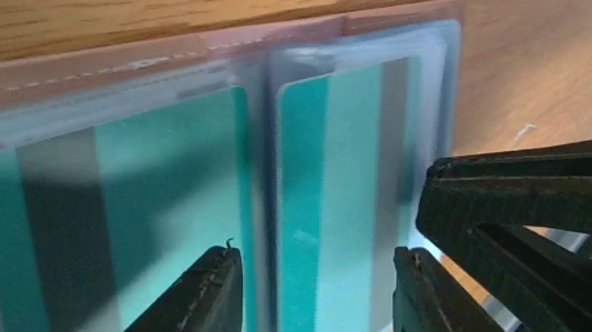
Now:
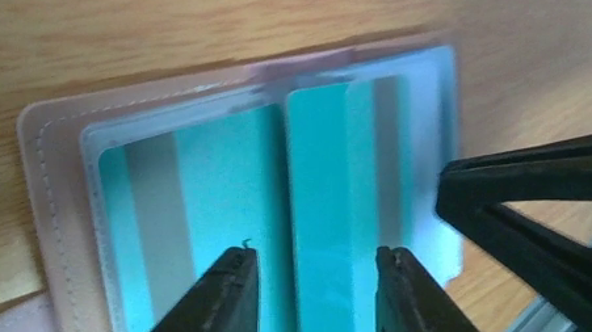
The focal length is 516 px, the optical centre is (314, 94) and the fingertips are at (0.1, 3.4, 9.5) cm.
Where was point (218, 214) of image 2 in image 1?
[156, 228]
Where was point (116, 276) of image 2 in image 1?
out of view
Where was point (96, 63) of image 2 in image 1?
out of view
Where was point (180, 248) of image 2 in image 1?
[98, 276]
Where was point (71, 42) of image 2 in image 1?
out of view
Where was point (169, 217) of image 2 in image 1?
[84, 238]
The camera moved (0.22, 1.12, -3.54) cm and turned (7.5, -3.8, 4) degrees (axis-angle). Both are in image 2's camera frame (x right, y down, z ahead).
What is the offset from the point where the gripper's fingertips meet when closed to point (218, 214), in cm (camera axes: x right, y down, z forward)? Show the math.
In image 1: (156, 228)
Lens distortion: small
Without the rotation = (156, 228) rotated by (-7.5, 3.8, -4) degrees = (199, 310)
Shift in y = 310 − 214 = 96 px
Pixels from centre = 310 − 94 = 216 px
Depth = (focal length × move down − pixels from centre × move ahead) ÷ shift = (516 × 1.12 − 216 × (-3.54)) ÷ 96 = (577.92 − (-764.64)) ÷ 96 = 1342.56 ÷ 96 = 14.0 cm
Right of the camera = (x − centre x) × depth ÷ focal length = (218 − 314) × 14.0 ÷ 516 = -2.6 cm
Down from the camera = (y − centre y) × depth ÷ focal length = (214 − 94) × 14.0 ÷ 516 = 3.3 cm
Offset = (right, down, depth) − fingertips = (-2.6, 3.3, 14.0) − (0.1, 3.4, 9.5) = (-2.7, -0.1, 4.5) cm
Between the fingers? no
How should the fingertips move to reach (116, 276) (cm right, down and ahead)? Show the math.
In image 1: out of view, so can't triangulate
Depth ≈ 11.6 cm
Right of the camera = (x − centre x) × depth ÷ focal length = (116 − 314) × 11.6 ÷ 516 = -4.5 cm
Down from the camera = (y − centre y) × depth ÷ focal length = (276 − 94) × 11.6 ÷ 516 = 4.1 cm
Offset = (right, down, depth) − fingertips = (-4.5, 4.1, 11.6) − (0.1, 3.4, 9.5) = (-4.6, 0.7, 2.1) cm
Between the fingers? maybe
